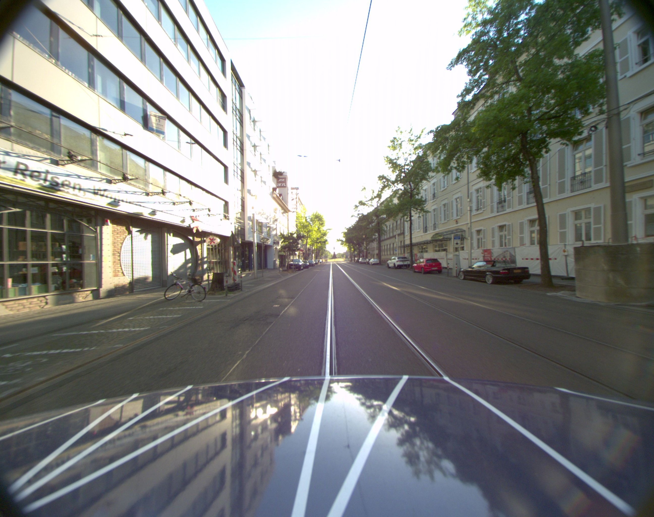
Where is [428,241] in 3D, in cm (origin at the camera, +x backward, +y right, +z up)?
(-2830, 1238, 244)

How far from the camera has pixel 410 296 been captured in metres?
9.51

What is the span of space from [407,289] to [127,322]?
424 inches

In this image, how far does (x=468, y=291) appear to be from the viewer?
1064cm

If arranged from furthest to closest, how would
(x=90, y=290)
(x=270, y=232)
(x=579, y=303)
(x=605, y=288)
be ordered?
(x=270, y=232), (x=90, y=290), (x=579, y=303), (x=605, y=288)

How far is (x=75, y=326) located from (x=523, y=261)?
2232 cm

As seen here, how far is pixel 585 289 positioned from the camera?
7.89 meters

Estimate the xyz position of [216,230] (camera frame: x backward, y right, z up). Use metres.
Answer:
(-17.73, -8.62, 2.38)

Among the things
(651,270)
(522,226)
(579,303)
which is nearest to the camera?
(651,270)

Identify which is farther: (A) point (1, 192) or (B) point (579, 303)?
(B) point (579, 303)

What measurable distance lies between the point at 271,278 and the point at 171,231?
861 centimetres

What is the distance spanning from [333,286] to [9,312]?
38.4ft

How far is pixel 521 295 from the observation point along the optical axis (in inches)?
374

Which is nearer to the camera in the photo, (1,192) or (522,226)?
(1,192)

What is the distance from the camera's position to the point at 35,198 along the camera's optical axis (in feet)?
22.9

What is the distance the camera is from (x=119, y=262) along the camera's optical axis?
33.7ft

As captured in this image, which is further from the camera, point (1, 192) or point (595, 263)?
point (595, 263)

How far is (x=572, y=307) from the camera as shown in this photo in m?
7.26

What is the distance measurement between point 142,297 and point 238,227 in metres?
13.7

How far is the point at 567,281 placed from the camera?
12642 mm

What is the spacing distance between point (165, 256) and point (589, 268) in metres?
18.8

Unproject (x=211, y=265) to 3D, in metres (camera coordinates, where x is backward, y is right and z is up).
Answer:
(-19.24, -9.75, -0.39)

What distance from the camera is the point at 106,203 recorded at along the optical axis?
9.04 metres
